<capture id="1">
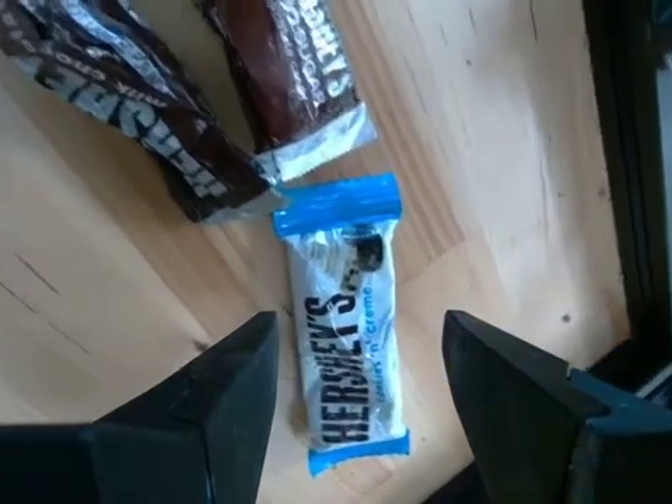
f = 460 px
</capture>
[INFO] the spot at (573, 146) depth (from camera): 152 millimeters
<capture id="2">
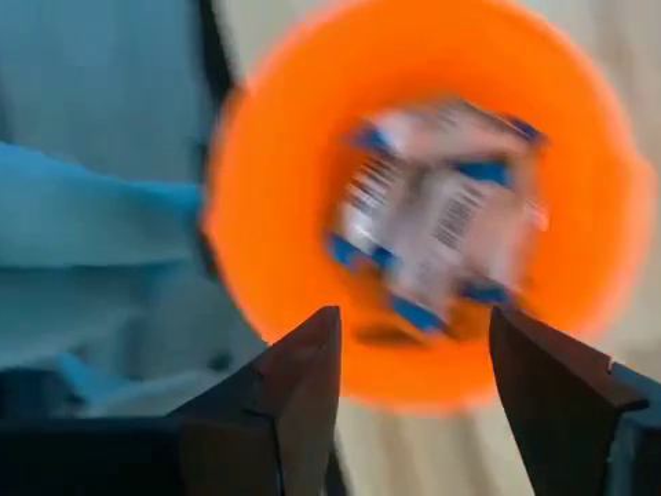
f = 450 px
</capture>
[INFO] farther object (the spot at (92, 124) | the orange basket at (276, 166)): the spot at (92, 124)
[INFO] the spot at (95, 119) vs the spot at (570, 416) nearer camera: the spot at (570, 416)
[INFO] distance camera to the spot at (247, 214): 198 millimeters
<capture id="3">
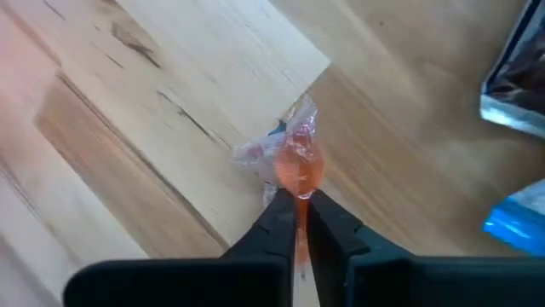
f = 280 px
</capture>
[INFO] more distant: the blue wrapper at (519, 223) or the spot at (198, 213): the spot at (198, 213)
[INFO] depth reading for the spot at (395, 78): 93 millimeters
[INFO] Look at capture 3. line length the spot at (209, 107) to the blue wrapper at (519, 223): 113 millimeters
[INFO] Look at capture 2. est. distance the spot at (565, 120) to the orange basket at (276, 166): 118 millimeters
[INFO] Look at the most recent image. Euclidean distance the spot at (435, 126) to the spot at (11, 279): 274 millimeters
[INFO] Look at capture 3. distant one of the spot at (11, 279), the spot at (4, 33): the spot at (11, 279)
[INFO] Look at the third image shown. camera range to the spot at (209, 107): 117 millimeters
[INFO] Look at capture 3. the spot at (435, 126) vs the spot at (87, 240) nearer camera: the spot at (435, 126)
